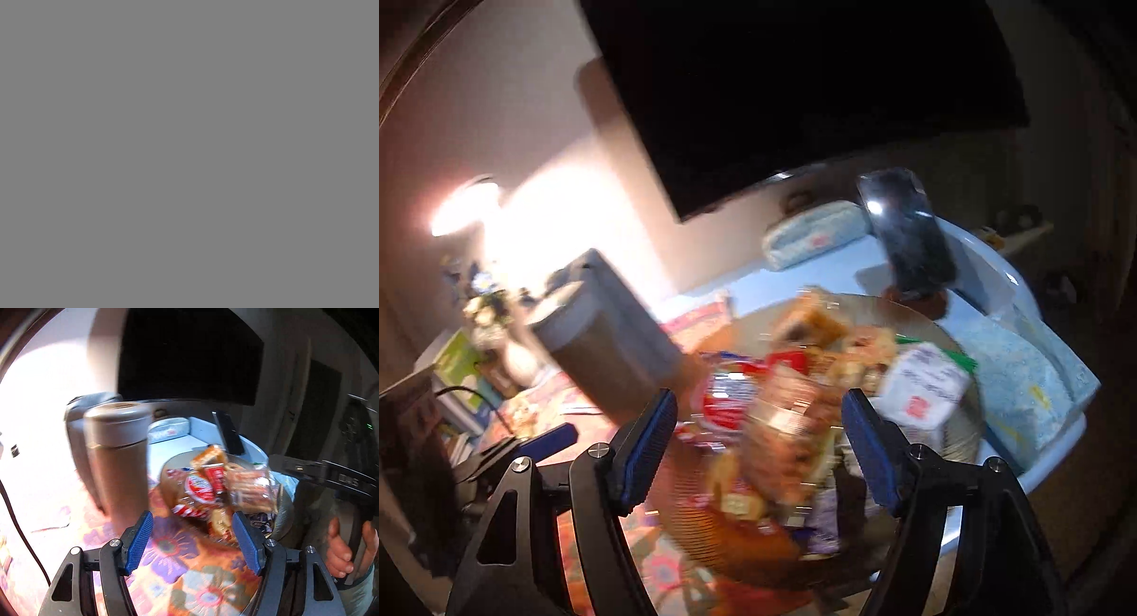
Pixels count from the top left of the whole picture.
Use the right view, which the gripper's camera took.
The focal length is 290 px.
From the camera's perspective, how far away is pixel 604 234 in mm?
532

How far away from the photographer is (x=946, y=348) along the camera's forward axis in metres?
0.193

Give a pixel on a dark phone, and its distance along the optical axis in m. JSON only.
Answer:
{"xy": [910, 238], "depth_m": 0.281}

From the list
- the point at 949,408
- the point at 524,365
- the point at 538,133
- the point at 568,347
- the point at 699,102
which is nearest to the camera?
the point at 949,408

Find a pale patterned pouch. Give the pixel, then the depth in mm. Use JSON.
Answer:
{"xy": [816, 238], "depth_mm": 500}

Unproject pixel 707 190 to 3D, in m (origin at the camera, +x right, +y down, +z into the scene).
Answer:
(-0.076, -0.199, 0.429)

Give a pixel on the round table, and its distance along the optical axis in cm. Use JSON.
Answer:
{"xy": [983, 263], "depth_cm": 24.1}

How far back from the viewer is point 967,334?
0.199m

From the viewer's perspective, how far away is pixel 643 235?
549mm

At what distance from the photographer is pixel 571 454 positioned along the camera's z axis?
0.333 meters

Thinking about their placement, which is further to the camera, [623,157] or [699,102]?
[623,157]

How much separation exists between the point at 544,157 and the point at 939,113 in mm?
803

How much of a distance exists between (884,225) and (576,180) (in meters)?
0.557

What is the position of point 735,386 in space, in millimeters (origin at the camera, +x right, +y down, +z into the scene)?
(-16, 58, 231)

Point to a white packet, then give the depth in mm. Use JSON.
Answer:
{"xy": [919, 384], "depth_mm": 155}

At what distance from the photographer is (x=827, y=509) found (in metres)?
0.133

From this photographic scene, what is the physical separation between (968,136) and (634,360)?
86.4 cm

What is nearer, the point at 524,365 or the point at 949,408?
the point at 949,408

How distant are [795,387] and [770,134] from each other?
396mm

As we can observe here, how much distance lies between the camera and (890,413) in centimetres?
15.5

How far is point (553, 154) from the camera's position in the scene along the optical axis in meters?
0.417
